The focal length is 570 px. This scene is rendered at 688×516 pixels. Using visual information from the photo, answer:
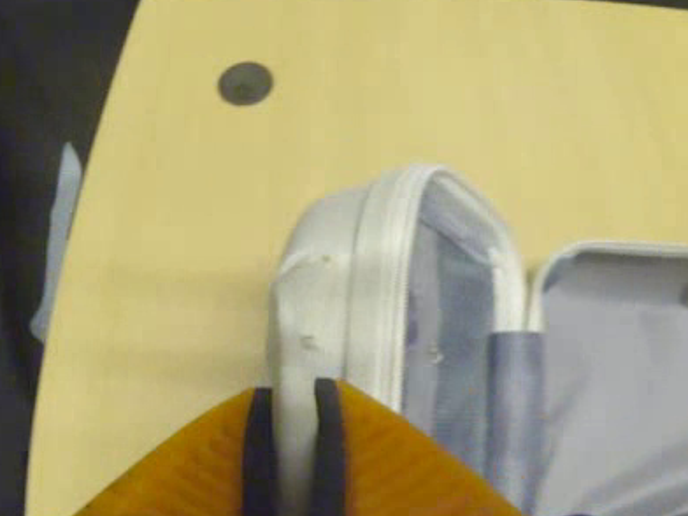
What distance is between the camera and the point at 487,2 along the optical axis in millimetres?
604

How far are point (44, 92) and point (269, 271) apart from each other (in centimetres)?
91.6

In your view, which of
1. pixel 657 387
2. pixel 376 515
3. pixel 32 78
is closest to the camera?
pixel 376 515

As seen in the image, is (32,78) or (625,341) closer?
(625,341)

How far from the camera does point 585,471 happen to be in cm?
40.0

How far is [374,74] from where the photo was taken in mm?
563

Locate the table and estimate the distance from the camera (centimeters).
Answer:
(543, 93), 55.3 centimeters

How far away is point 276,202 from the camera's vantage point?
50.9cm

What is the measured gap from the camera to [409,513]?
99 mm

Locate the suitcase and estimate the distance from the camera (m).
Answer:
(578, 374), 0.436 m

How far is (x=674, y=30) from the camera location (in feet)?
1.941

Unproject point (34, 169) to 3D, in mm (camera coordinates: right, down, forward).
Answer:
(-689, -195, 1087)

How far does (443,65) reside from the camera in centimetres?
56.8

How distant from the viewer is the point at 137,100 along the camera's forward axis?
55.4 centimetres

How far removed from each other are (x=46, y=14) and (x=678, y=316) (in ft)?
3.760

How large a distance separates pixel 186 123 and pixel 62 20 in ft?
2.051

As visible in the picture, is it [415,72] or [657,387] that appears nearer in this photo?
[657,387]

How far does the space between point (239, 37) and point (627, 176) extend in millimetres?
468

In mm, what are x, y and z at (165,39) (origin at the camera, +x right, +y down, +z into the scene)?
(-213, -289, 586)
